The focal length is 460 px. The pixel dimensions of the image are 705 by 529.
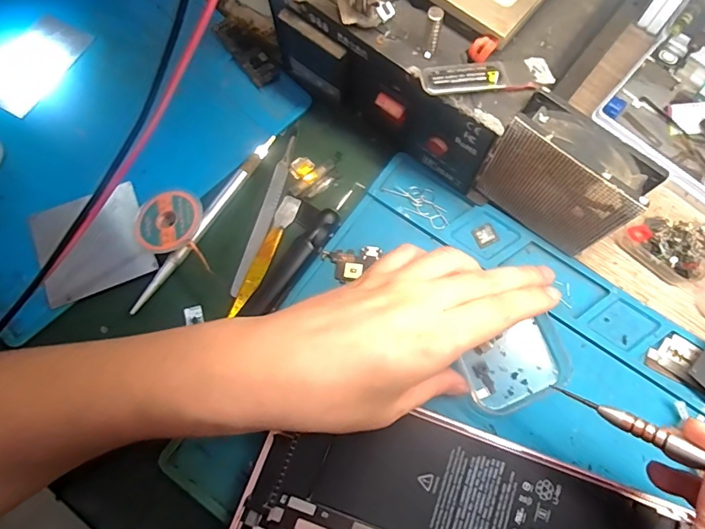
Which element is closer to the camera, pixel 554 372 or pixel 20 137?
pixel 554 372

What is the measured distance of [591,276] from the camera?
289mm

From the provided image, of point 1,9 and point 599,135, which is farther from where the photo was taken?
point 1,9

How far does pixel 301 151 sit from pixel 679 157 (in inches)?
10.87

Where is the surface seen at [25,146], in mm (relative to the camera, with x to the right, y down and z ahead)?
(-228, -82, 341)

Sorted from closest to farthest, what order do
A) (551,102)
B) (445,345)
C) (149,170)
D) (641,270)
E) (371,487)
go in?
(445,345)
(551,102)
(371,487)
(641,270)
(149,170)

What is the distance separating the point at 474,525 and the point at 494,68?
250mm

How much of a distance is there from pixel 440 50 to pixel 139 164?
0.219 m

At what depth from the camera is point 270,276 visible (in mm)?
296

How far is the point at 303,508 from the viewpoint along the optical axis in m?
0.258

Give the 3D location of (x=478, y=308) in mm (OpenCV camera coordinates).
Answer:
(63, 22, 225)

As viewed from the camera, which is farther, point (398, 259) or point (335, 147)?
point (335, 147)

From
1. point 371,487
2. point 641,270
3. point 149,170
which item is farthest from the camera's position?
point 149,170

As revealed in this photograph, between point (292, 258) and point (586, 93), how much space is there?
0.254 metres

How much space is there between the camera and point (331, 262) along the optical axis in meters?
0.304

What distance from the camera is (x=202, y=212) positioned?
303 millimetres

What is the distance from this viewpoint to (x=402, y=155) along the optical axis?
0.315 m

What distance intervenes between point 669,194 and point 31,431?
392mm

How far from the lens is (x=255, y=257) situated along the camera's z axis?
304 mm

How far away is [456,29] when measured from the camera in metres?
0.250

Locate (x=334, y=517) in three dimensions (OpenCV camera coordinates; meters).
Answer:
(-0.009, 0.140, 0.256)

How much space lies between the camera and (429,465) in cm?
26.2

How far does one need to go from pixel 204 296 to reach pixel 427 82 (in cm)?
18.5
